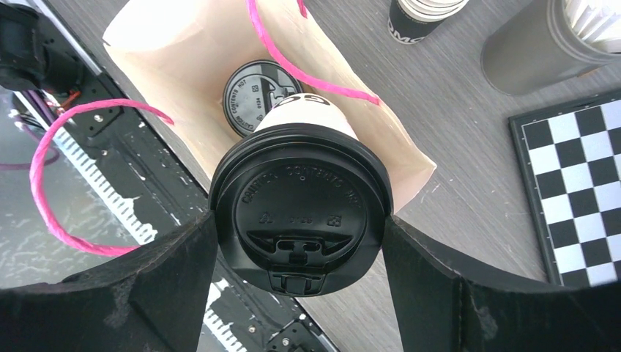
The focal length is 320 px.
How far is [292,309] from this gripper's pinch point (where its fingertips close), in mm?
376

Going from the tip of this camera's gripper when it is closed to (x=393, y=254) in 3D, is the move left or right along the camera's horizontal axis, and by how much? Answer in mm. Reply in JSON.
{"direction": "right", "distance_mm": 38}

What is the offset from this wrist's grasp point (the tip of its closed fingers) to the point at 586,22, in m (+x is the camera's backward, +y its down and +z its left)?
(-0.135, -0.160, -0.257)

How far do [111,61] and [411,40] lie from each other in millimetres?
451

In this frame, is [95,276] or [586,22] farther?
[586,22]

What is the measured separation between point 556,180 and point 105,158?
0.662 meters

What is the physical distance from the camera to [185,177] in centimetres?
48.3

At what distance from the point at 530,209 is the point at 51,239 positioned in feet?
2.372

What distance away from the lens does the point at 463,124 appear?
0.461m

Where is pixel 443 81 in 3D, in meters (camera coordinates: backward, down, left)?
(-0.461, -0.145, -0.200)

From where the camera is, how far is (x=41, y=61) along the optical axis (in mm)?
387

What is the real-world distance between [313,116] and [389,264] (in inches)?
3.02

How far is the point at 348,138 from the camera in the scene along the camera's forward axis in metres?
0.133

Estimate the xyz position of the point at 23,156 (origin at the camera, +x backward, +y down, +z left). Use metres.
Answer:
(-0.493, -0.037, 0.445)

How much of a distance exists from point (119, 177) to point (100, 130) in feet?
0.251

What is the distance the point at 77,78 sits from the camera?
0.470 m

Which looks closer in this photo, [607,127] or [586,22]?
[586,22]

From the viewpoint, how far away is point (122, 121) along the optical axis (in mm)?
484

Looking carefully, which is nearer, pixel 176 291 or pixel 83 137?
pixel 176 291

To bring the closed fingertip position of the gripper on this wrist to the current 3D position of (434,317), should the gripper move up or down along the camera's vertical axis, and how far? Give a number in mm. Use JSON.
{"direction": "down", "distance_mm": 20}

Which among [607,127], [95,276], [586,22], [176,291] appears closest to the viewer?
[95,276]

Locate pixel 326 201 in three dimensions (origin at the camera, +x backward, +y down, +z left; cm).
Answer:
(-13.4, 0.9, -0.8)

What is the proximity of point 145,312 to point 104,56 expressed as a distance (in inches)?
21.21

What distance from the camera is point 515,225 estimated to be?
46.1cm

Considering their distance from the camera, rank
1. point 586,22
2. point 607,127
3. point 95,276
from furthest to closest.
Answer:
point 607,127 → point 586,22 → point 95,276

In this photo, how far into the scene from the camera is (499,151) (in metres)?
0.460

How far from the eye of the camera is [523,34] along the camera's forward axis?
36.3 centimetres
